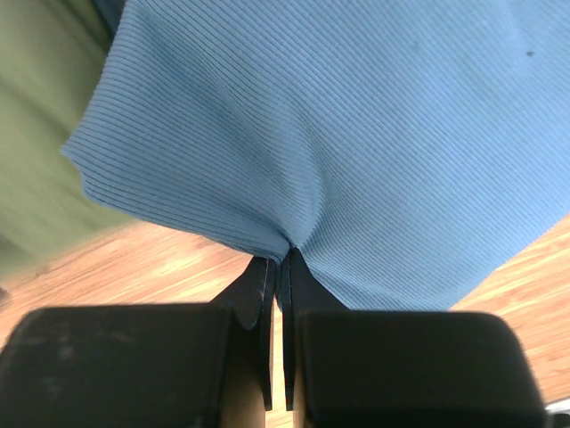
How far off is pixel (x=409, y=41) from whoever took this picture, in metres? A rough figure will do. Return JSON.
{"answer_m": 0.11}
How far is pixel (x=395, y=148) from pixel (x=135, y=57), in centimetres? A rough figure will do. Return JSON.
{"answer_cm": 9}
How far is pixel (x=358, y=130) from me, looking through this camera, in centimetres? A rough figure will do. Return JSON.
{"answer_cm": 11}
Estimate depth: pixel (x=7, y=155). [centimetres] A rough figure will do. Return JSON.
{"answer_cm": 14}
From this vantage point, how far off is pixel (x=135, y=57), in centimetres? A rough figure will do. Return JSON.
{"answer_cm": 11}
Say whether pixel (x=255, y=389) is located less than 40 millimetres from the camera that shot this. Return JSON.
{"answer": false}
